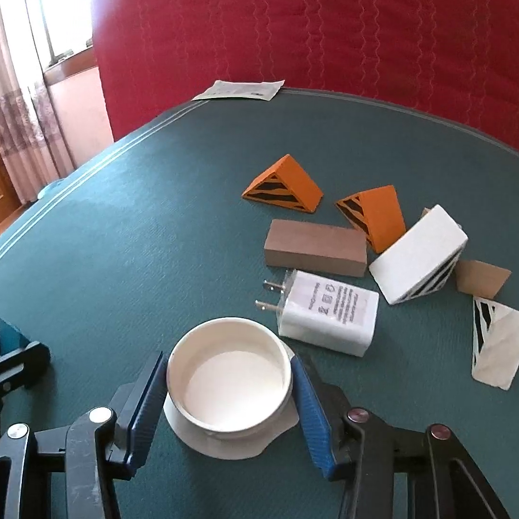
**Question:** After a horizontal flip of the picture, would the white round cup sit further to the left or right than the brown block at column 315, row 248? Format: JSON
**Answer:** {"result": "right"}

**Question:** On the horizontal interval spanning the centers of the white round cup and the white charger plug, which end, right or left, is the white charger plug at? Format: JSON
**Answer:** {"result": "right"}

